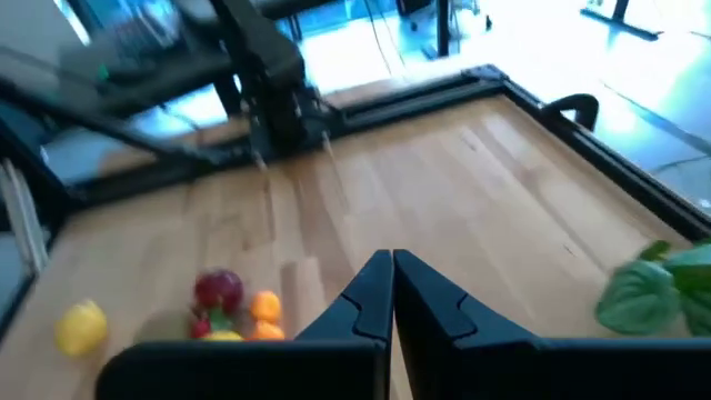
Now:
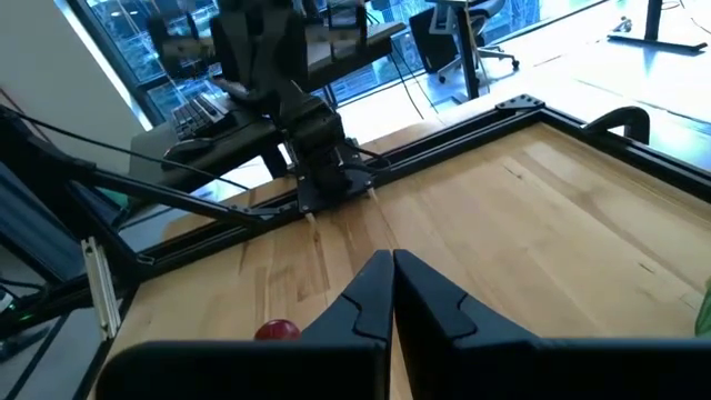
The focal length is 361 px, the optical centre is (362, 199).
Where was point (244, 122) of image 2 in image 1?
[195, 47]
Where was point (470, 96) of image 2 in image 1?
[439, 52]
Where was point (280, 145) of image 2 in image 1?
[234, 75]
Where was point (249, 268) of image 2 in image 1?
[193, 212]
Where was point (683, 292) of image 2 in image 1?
[596, 276]
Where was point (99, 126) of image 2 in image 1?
[17, 22]
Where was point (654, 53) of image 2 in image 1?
[618, 33]
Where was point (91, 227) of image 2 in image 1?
[8, 149]
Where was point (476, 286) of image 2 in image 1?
[416, 251]
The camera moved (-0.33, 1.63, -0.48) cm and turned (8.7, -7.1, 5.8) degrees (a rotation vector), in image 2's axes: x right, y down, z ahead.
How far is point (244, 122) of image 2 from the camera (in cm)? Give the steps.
Match in image 1: (195, 47)
Lens distortion: small
Without the rotation = (195, 47) rotated by (-8.7, 7.1, -5.8) degrees = (242, 127)
Disparity in y = 127 - 122 = 5 px, too small to triangulate
Depth ≈ 89.4 cm
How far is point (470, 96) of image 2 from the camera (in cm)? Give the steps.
Match in image 1: (439, 52)
Lens distortion: small
Without the rotation = (439, 52) rotated by (-8.7, 7.1, -5.8) degrees = (470, 100)
Disparity in y = 100 - 96 = 4 px, too small to triangulate
Depth ≈ 263.9 cm
